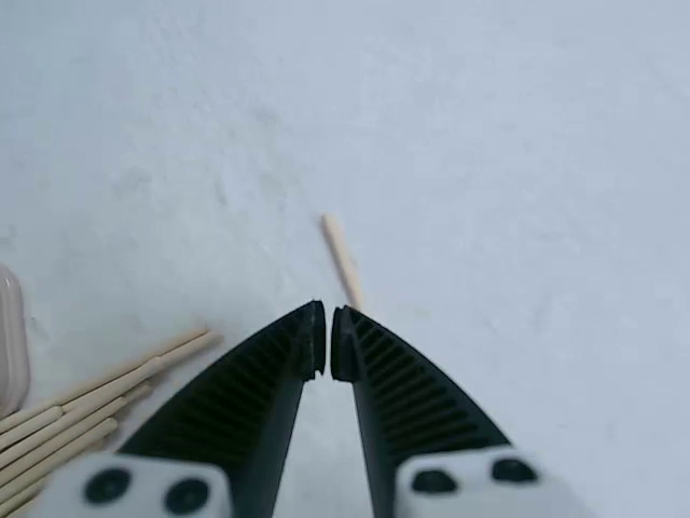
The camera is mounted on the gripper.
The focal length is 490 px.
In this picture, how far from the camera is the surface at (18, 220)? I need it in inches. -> 9.0
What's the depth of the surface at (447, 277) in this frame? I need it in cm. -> 20.1
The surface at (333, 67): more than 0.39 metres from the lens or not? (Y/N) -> N
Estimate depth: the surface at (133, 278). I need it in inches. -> 8.6
